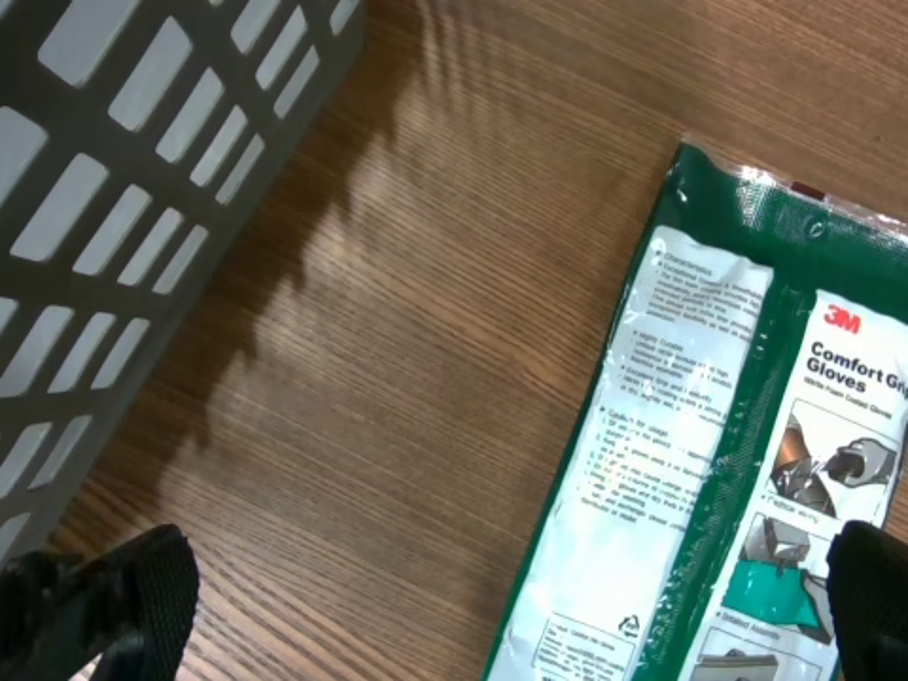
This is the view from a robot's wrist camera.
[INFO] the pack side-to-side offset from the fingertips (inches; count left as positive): -4
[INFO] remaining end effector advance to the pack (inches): 5
